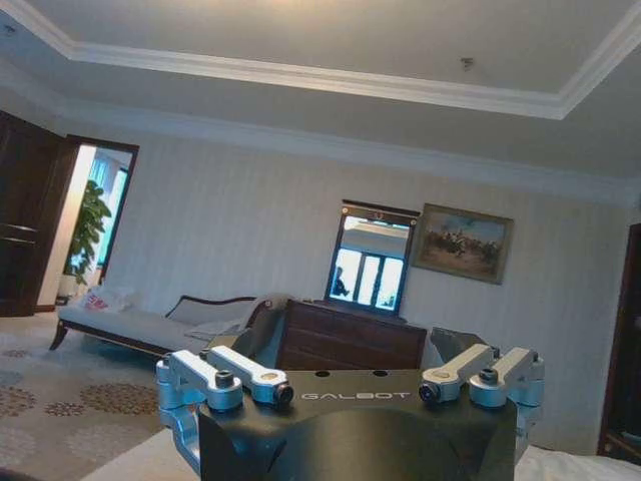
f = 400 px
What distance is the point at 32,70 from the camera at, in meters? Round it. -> approximately 3.80 meters
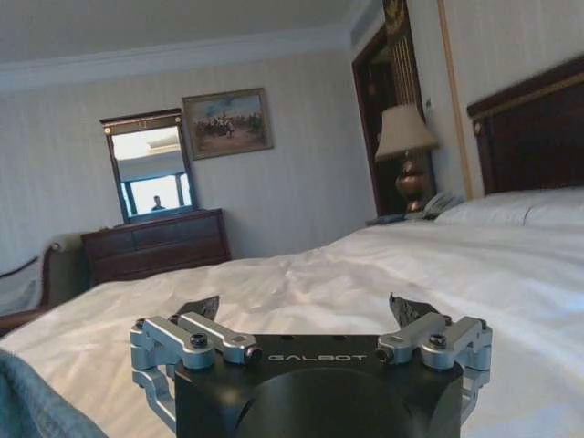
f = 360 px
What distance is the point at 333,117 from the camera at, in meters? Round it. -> approximately 3.65 meters
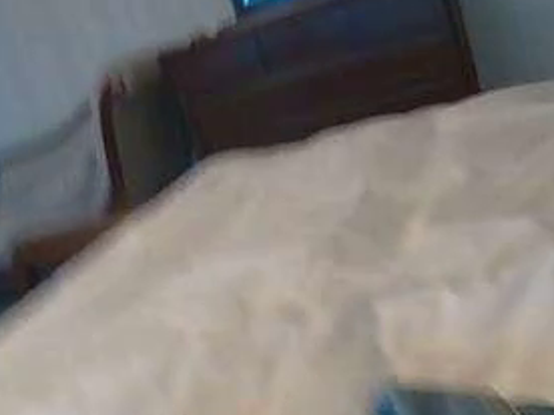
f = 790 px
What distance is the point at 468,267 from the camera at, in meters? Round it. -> approximately 0.67 meters
